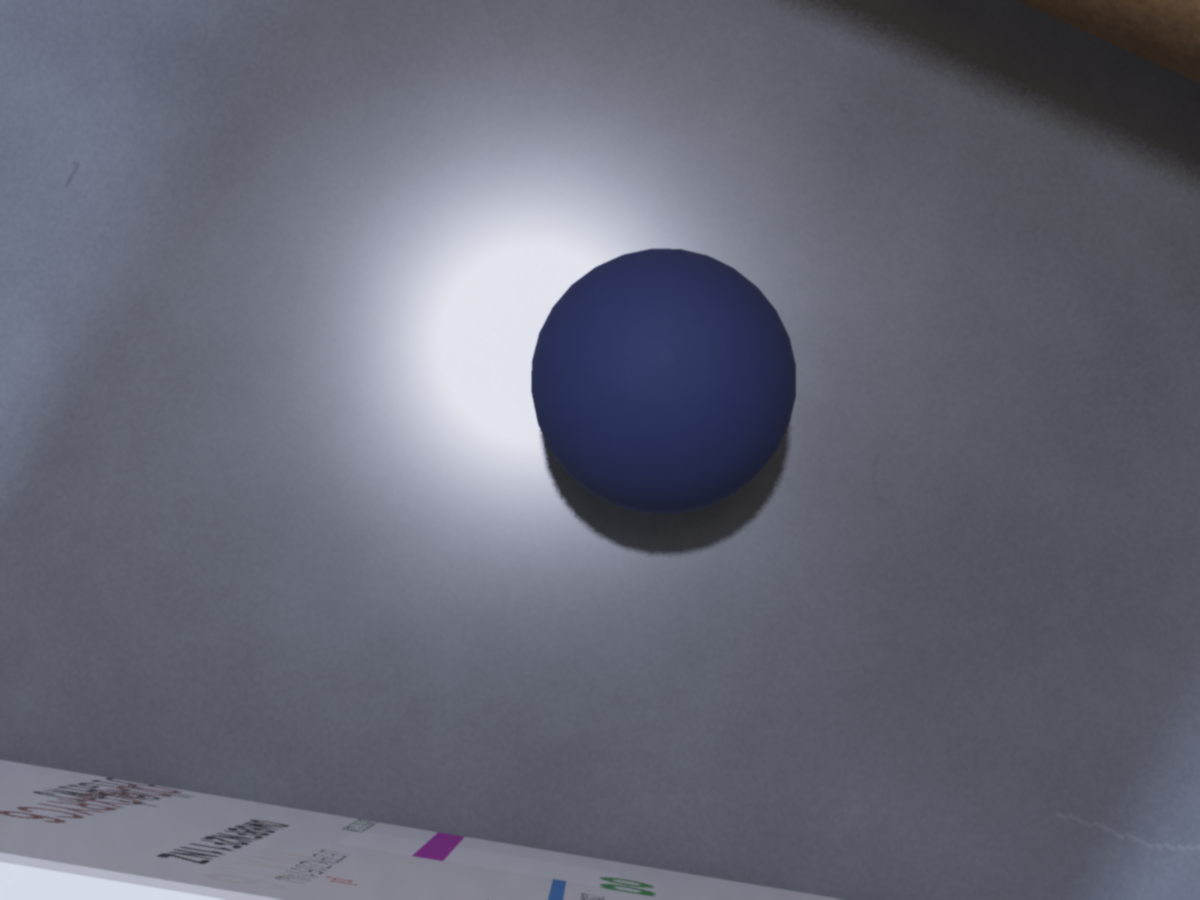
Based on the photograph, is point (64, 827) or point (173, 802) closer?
point (64, 827)

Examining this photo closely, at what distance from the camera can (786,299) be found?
0.924ft

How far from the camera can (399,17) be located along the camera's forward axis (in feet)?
0.94

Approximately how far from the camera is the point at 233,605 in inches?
10.82

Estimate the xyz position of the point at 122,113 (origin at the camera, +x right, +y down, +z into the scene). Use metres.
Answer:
(-0.079, -0.056, 0.286)

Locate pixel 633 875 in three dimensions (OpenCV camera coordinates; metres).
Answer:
(0.005, 0.062, 0.253)

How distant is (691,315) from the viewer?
0.793 ft

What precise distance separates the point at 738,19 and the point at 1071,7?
5.4 centimetres

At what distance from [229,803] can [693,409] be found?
0.306ft

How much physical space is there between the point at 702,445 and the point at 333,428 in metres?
0.07

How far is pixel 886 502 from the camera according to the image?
0.909 feet

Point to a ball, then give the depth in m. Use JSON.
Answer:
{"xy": [663, 381], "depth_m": 0.240}

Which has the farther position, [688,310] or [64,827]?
[688,310]

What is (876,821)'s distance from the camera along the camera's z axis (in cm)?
27.0

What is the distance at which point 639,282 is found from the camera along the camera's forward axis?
245 mm

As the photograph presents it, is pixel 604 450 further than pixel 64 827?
Yes

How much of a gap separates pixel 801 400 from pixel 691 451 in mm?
42

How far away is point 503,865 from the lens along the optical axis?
0.781 ft
